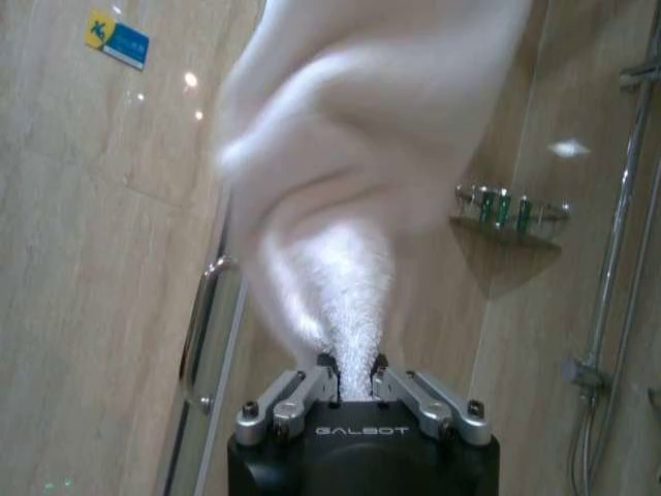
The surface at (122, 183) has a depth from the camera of 0.81 m.
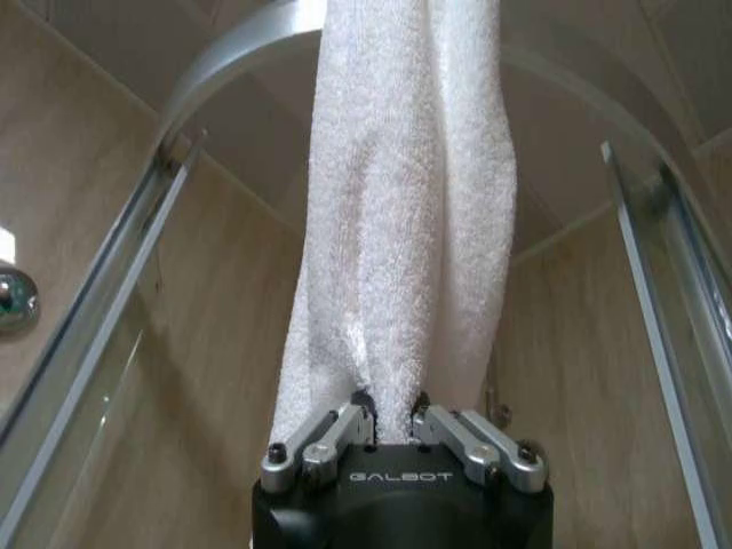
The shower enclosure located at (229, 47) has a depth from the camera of 0.42 m.
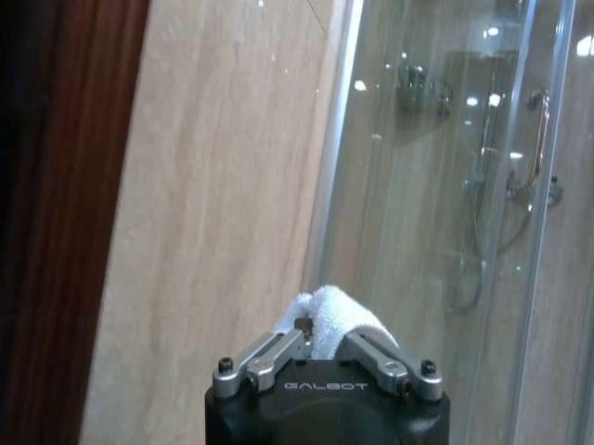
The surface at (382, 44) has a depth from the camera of 0.77 m.
